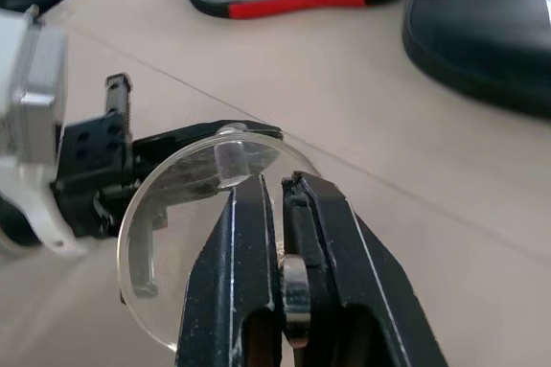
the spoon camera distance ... 5.8 cm
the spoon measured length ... 1.5 cm
